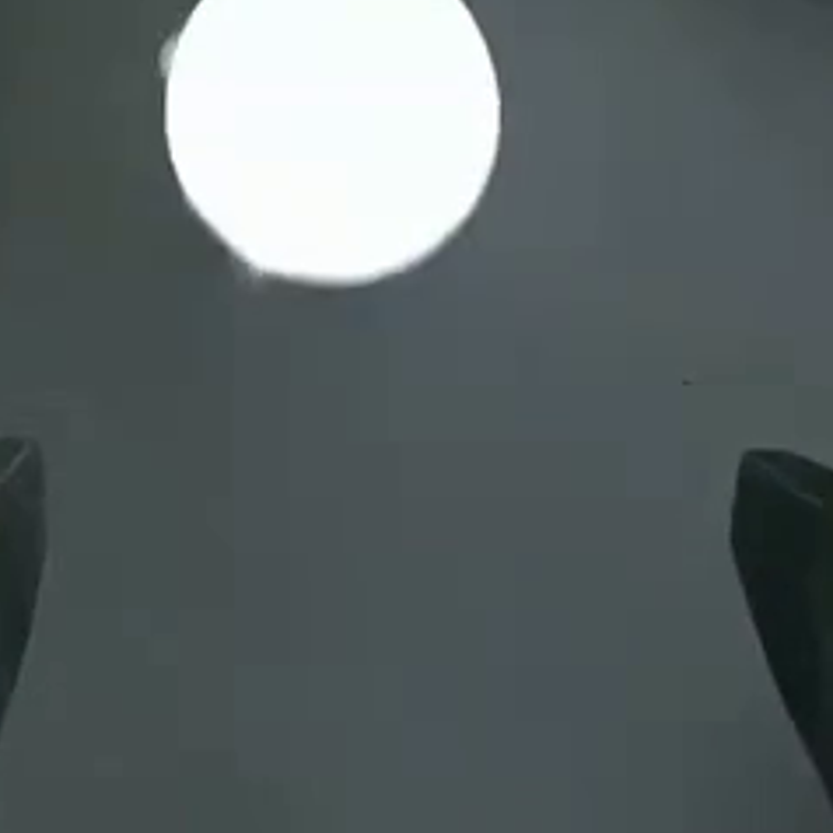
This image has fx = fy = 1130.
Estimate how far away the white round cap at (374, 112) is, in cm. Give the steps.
Real size ≈ 4.3 cm
Edges: (166, 112), (498, 112)
Apparent size = 498 - 166 = 332 px
Depth = focal length · real size / apparent size = 1130 · 4.3 / 332 = 14.6 cm
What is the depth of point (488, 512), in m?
0.264
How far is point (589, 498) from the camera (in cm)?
26.4
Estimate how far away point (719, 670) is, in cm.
26.8
